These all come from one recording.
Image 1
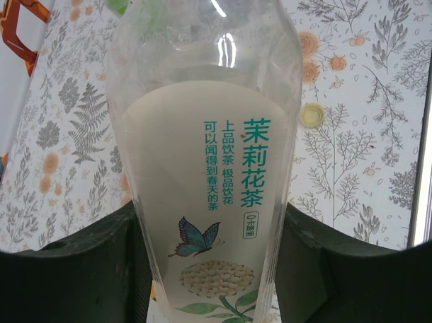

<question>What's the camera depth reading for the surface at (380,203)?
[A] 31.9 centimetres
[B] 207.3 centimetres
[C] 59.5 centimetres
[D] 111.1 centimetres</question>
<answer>[A]</answer>
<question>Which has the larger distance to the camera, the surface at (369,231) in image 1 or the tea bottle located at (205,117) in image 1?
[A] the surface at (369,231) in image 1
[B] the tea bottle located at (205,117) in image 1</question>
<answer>[A]</answer>
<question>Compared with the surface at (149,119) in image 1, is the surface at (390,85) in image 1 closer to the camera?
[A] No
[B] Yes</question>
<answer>[A]</answer>
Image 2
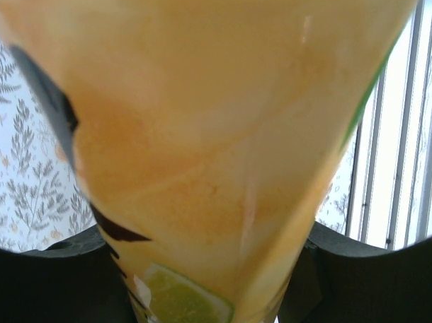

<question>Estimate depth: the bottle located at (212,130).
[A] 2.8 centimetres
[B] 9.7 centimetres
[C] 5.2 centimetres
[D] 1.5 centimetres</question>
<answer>[C]</answer>
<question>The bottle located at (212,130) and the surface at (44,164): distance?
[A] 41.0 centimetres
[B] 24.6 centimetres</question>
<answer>[A]</answer>
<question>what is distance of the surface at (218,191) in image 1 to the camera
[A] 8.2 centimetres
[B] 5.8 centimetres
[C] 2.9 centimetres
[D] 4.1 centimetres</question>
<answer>[A]</answer>
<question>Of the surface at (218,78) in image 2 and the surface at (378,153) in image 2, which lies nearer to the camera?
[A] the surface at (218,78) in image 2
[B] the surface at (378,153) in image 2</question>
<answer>[A]</answer>
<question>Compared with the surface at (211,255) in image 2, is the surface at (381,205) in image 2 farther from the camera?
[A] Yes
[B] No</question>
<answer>[A]</answer>
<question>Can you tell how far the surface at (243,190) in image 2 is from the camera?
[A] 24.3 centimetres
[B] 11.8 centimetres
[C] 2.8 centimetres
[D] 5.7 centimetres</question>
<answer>[D]</answer>
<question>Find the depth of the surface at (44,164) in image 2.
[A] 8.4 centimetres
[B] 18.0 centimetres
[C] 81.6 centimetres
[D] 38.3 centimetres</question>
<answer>[D]</answer>
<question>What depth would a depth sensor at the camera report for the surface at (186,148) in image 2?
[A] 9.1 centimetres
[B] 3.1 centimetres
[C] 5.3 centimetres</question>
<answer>[C]</answer>
